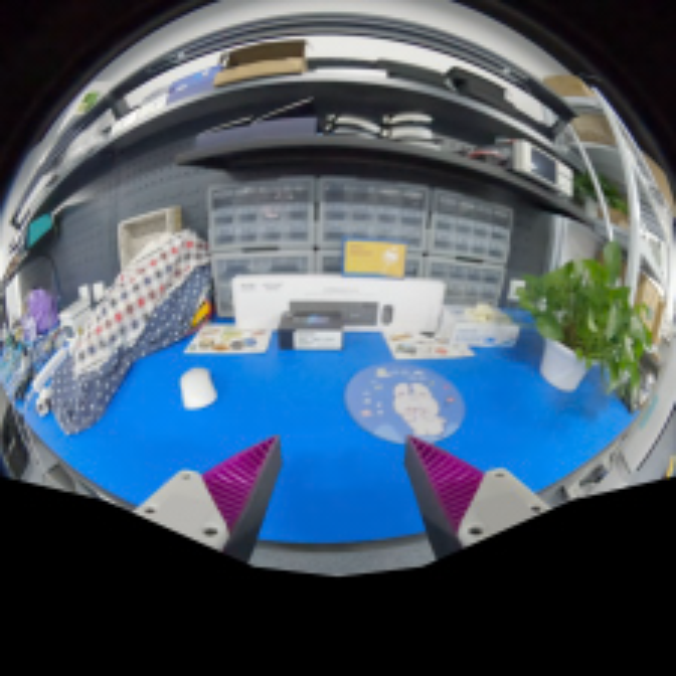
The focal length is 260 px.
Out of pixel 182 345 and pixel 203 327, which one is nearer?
pixel 182 345

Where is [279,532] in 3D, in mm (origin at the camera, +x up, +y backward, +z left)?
(-219, -229, 67)

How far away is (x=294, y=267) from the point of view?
654 millimetres

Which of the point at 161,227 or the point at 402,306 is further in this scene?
the point at 161,227

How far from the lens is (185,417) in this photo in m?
0.373

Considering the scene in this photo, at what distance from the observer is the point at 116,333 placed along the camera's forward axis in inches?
17.58

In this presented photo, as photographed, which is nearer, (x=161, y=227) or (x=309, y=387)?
(x=309, y=387)

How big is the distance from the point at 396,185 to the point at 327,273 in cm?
28.8

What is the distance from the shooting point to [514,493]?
70 mm

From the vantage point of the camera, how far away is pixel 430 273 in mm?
674

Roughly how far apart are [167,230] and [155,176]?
28.4 cm

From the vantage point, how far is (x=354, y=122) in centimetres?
45.3

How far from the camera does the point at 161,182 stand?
0.636 m

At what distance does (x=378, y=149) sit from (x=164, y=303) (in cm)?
59.8

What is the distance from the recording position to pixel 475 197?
568 millimetres

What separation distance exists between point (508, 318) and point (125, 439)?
3.057ft

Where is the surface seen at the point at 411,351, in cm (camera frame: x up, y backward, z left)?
(-3.3, -59.2, -16.9)

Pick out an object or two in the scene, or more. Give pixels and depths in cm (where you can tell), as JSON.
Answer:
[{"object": "green potted plant", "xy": [589, 312]}, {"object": "white mouse", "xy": [197, 387], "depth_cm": 40.5}, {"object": "white printer-like box", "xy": [321, 303], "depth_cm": 63.3}, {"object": "blue table cover", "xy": [303, 439], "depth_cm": 36.3}, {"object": "patterned cloth", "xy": [122, 312], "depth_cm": 45.1}]
